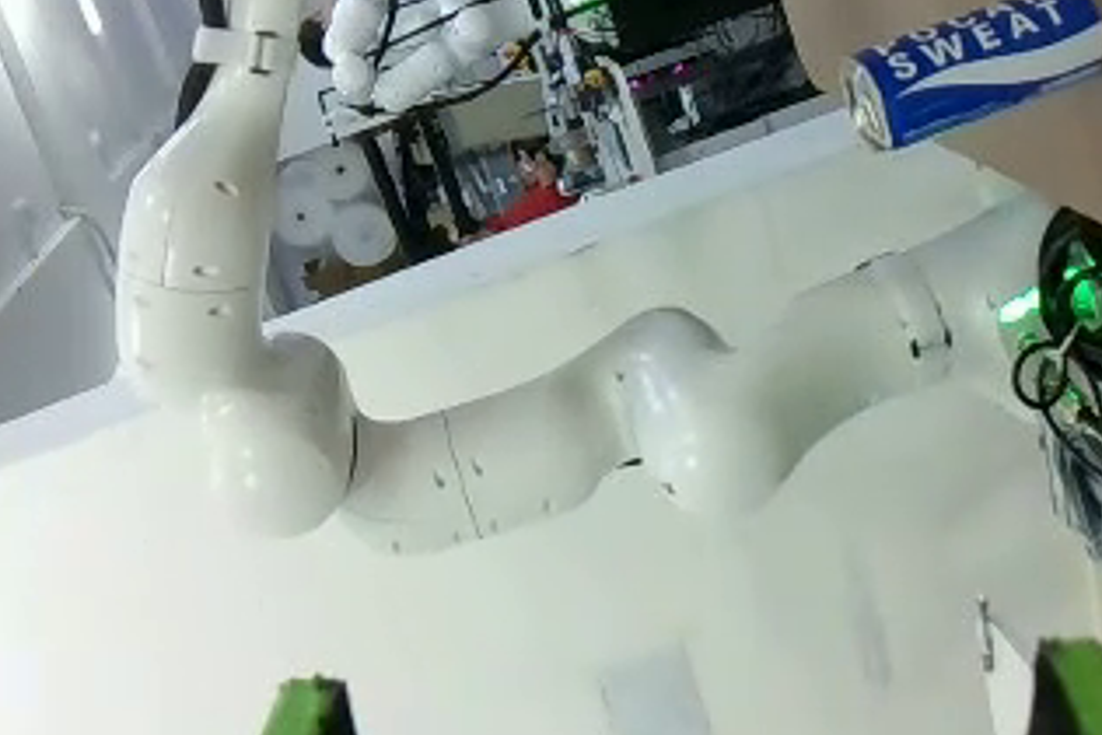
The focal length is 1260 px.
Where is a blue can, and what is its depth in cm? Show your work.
Pixel: (1030, 47)
Edge pixels: (959, 19), (993, 111)
Apparent span = √((993 − 959)² + (111 − 19)²) = 98 px
Physical span ≈ 4.9 cm
Distance from the camera = focal length × physical span / apparent span = 1260 × 4.9 / 98 = 63.0 cm
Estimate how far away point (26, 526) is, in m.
1.975
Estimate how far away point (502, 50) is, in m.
3.106
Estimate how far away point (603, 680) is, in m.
2.245
